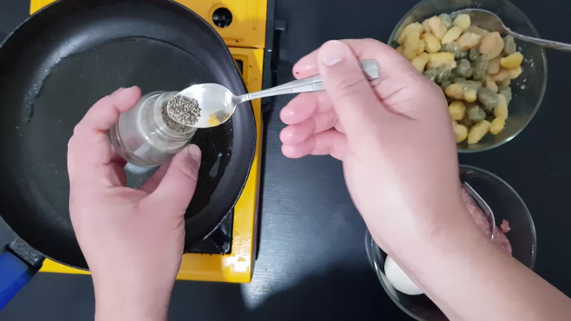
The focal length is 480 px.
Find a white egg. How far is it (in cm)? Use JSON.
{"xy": [399, 278], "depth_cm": 41.3}
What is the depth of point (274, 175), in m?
0.461
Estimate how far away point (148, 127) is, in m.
0.355
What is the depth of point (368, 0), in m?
0.473
